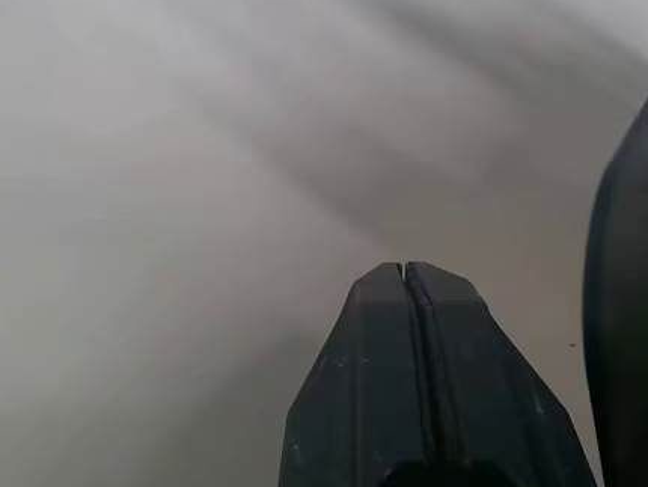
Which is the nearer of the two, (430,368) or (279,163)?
(430,368)

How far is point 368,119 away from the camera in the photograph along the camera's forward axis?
176mm

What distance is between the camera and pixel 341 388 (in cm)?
6.6

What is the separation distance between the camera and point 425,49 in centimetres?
20.9

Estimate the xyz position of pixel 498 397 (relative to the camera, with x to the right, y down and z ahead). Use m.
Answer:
(0.019, 0.017, 0.063)

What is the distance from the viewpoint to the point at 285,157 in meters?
0.158

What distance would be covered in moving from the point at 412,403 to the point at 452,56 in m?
0.173

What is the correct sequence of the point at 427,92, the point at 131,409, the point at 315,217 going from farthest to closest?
the point at 427,92 → the point at 315,217 → the point at 131,409

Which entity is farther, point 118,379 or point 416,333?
point 118,379

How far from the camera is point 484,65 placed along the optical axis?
0.694ft

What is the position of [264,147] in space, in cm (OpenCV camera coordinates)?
(-1.6, -2.6, 15.8)

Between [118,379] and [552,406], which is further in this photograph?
[118,379]

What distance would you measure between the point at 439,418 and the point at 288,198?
9.4cm

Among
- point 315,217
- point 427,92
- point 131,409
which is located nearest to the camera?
point 131,409

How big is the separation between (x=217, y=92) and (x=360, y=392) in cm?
12.3

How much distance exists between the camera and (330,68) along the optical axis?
18.7 cm

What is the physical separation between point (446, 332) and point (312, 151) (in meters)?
0.101

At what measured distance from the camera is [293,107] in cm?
17.1

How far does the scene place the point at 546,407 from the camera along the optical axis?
64 millimetres

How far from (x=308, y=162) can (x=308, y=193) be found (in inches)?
0.46

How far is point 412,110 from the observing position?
0.184 m

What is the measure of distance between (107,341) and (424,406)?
71mm

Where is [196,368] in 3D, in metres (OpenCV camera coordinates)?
(-0.024, 0.023, 0.112)
